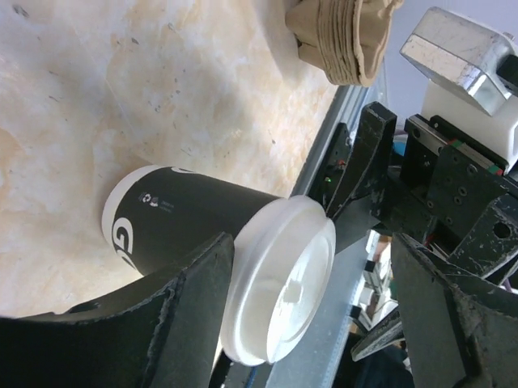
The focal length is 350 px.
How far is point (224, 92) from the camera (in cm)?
27.9
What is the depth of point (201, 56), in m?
0.247
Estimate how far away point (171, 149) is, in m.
0.240
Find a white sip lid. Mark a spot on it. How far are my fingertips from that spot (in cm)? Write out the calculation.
Where the fingertips would meet: pixel (310, 239), depth ~ 14.9 cm
White sip lid: pixel (284, 242), depth ~ 15.5 cm
Forward = object depth - fingertip depth = 15.5 - 14.9 = 0.6 cm
Right of the fingertips ~ -1.2 cm
Down from the fingertips ~ 0.2 cm
Straight-line distance = sqrt(forward**2 + right**2 + down**2) = sqrt(0.6**2 + (-1.2)**2 + 0.2**2) = 1.4 cm
